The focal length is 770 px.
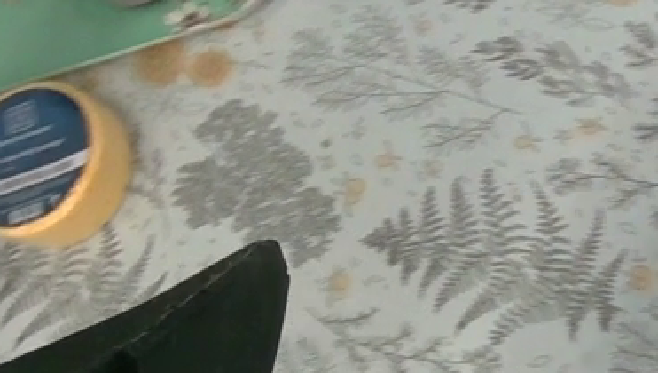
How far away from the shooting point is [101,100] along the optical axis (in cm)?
57.5

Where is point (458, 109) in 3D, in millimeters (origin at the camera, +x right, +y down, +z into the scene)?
(82, -49, 482)

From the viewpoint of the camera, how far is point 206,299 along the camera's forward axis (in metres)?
0.116

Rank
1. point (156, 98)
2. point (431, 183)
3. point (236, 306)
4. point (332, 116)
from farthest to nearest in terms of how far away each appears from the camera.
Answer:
point (156, 98) → point (332, 116) → point (431, 183) → point (236, 306)

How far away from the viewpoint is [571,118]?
454mm

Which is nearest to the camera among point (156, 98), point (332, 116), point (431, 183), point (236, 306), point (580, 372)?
point (236, 306)

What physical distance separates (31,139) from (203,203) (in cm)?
11.5

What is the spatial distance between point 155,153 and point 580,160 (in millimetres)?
283

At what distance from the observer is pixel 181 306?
0.113 m

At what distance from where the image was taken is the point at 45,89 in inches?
21.44

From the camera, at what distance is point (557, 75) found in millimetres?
465

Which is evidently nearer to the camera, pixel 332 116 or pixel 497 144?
pixel 497 144

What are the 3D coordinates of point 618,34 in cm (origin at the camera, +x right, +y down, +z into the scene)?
(18.2, -9.6, 45.9)

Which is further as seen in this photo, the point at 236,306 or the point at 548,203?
the point at 548,203

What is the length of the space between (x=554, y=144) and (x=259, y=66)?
0.209 metres

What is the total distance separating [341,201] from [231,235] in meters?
0.074

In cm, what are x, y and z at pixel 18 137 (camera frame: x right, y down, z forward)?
(-19.4, -3.2, 53.8)

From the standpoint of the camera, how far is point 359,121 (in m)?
0.502

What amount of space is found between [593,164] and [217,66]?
0.266m

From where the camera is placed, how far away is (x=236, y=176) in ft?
1.708

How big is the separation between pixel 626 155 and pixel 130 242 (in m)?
0.322

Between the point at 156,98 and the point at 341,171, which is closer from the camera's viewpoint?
the point at 341,171

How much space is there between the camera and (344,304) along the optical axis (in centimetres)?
47.0
